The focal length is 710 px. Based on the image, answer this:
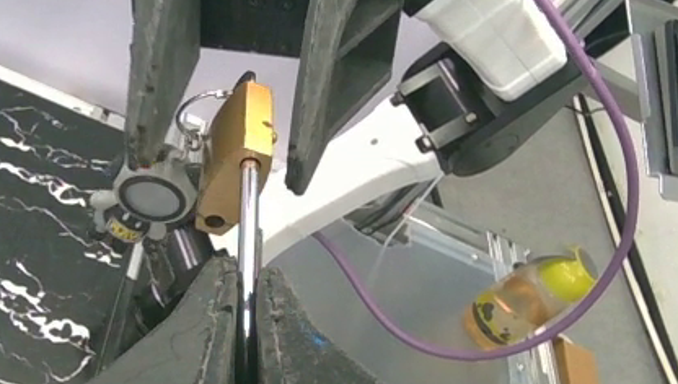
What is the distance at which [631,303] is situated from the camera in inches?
107.39

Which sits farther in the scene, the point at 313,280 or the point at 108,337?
the point at 313,280

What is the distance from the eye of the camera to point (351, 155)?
0.57 m

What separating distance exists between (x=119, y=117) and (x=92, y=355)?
0.32m

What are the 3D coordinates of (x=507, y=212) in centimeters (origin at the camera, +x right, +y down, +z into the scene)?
(60.1, 7.5, 264.3)

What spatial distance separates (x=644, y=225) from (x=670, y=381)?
0.71 m

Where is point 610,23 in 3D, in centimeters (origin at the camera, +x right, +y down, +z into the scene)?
(27.2, -17.1, 74.8)

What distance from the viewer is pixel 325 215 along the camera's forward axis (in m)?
0.58

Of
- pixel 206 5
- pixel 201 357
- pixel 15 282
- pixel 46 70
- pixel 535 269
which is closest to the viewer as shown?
pixel 201 357

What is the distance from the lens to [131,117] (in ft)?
0.56

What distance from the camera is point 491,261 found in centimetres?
105.0

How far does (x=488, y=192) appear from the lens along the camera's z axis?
104.16 inches

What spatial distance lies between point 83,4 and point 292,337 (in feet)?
2.39

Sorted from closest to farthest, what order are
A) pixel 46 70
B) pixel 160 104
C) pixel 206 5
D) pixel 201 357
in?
pixel 201 357, pixel 160 104, pixel 206 5, pixel 46 70

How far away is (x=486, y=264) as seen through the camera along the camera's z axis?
3.413ft

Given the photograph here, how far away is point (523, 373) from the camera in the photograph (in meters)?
0.95

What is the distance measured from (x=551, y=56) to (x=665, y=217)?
270.1 cm

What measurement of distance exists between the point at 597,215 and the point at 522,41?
269.8 cm

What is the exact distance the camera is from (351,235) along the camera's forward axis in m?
0.92

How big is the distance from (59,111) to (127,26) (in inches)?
4.92

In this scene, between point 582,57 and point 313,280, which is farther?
point 313,280

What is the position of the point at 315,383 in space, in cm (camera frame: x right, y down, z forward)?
(-0.3, 2.2, 8.2)

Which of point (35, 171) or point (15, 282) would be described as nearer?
point (15, 282)
